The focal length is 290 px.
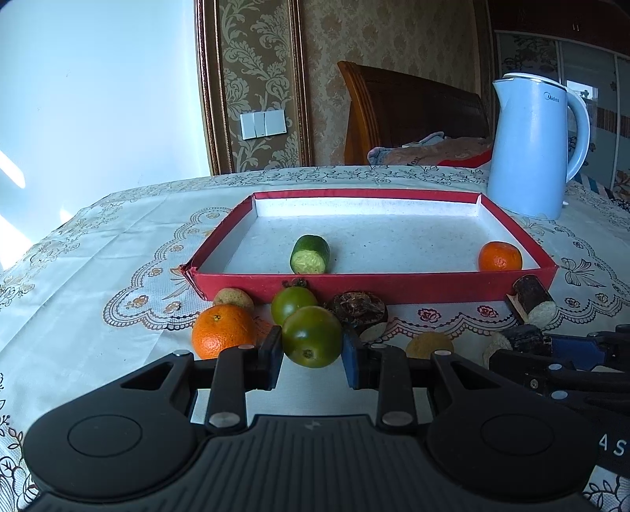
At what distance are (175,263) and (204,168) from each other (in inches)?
26.62

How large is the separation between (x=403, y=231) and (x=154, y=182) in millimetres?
817

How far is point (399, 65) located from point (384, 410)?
1.78 metres

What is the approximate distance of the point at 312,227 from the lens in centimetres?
35.8

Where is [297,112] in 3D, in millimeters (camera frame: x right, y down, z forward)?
(-51, -562, 1005)

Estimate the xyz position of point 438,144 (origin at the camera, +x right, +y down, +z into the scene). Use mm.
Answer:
(634, -587, 1292)

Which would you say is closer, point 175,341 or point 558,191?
point 175,341

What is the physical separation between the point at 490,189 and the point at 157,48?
3.182 feet

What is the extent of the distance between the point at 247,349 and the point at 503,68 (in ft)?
13.13

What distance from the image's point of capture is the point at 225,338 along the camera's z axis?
17.0 cm

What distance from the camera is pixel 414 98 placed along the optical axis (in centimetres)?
136.2

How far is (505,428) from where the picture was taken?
0.156 feet

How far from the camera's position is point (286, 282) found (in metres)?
0.21

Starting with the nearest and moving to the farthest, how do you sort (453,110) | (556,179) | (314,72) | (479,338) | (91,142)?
(479,338) → (556,179) → (91,142) → (314,72) → (453,110)

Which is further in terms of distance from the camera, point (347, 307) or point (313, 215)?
point (313, 215)

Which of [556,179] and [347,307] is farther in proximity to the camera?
[556,179]

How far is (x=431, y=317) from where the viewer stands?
0.692ft

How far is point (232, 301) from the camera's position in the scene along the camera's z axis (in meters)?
0.21

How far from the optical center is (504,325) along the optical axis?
19.1 cm

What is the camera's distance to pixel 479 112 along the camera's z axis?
2.03m

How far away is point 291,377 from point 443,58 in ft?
7.57

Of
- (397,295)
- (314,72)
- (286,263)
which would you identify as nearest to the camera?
(397,295)

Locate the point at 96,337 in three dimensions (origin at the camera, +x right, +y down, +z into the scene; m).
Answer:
(-0.189, 0.066, 0.203)
